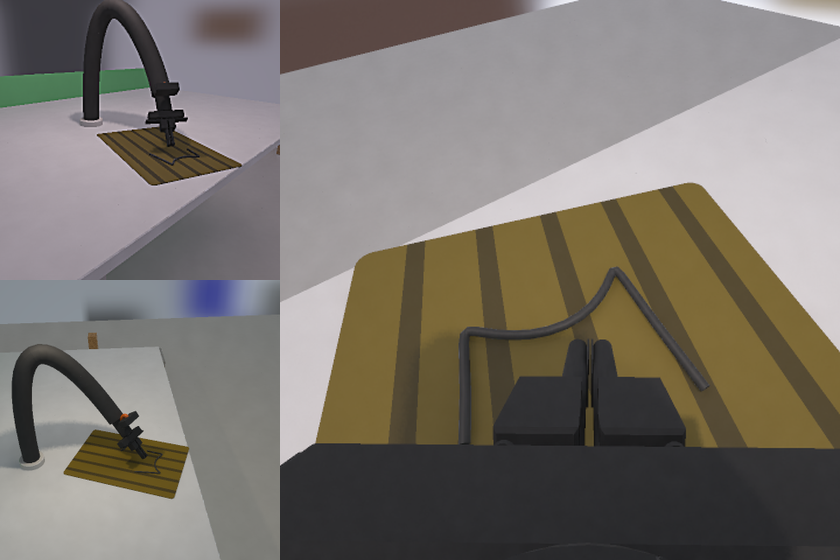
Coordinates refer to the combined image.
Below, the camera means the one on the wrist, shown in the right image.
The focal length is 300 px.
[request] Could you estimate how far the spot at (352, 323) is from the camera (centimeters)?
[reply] 20.7
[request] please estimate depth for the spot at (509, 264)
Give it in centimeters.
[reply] 22.2
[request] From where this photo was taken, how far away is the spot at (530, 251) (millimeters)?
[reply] 227
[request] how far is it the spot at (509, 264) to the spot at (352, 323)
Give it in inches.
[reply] 4.1
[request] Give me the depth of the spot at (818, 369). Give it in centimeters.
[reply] 15.1
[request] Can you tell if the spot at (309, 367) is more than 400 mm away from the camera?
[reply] no
